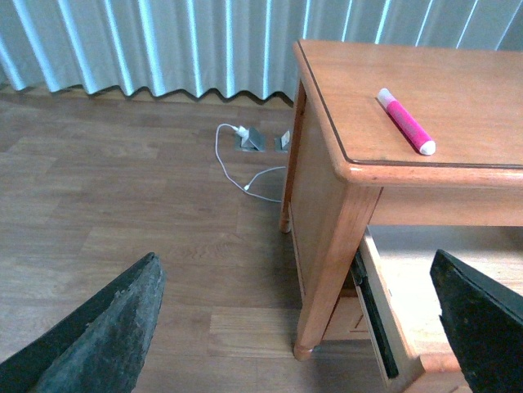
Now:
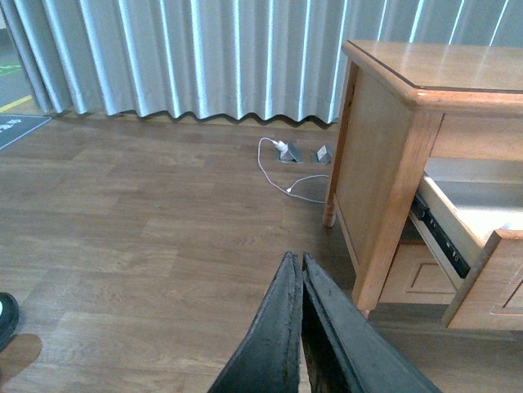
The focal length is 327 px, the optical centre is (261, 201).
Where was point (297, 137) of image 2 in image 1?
[262, 117]
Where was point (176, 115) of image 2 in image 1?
[128, 92]
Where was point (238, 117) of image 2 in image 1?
[197, 94]
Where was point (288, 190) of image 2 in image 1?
[246, 187]
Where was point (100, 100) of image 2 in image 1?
[40, 74]
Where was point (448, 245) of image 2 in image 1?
[379, 328]
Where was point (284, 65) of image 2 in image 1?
[246, 38]
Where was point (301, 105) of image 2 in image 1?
[265, 81]
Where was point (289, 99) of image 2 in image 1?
[253, 74]
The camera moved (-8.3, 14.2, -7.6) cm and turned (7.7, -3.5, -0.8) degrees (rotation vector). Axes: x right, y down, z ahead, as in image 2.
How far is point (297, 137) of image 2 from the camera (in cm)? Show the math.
Same point in image 1: (262, 117)
Lens distortion: small
With the camera's turn undone = (262, 117) rotated by (-7.7, 3.5, 0.8) degrees = (283, 163)
Disparity in y = 163 - 137 = 26 px
Pixels from centre = 163 - 201 = -38 px
Depth = (focal length * move down - pixels from centre * move ahead) / disparity = (327 * 14.2 - (-38) * (-7.6)) / 26 = (4643.4 - 288.8) / 26 = 4354.6 / 26 = 167.5 cm
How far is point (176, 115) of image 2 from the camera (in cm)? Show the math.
Same point in image 1: (128, 92)
Lens distortion: small
With the camera's turn undone = (128, 92) rotated by (-7.7, 3.5, 0.8) degrees = (156, 139)
Disparity in y = 139 - 115 = 24 px
Pixels from centre = 139 - 201 = -62 px
Depth = (focal length * move down - pixels from centre * move ahead) / disparity = (327 * 14.2 - (-62) * (-7.6)) / 24 = (4643.4 - 471.2) / 24 = 4172.2 / 24 = 173.8 cm
